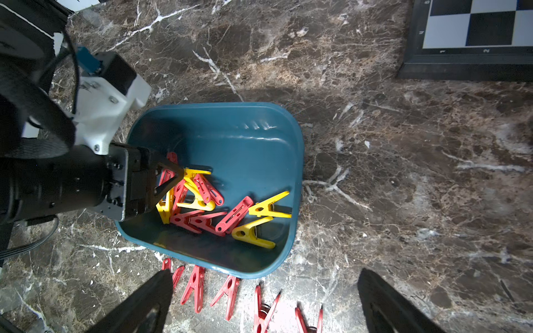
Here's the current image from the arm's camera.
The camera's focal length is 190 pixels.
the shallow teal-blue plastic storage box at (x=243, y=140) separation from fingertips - 20.0 cm
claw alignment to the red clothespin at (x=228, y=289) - 4.5 cm to the left, then 14.1 cm down
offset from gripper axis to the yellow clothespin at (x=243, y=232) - 2.8 cm to the left, then 8.7 cm down
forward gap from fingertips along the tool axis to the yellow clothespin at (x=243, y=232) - 12.0 cm
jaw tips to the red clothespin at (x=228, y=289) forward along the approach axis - 8.6 cm
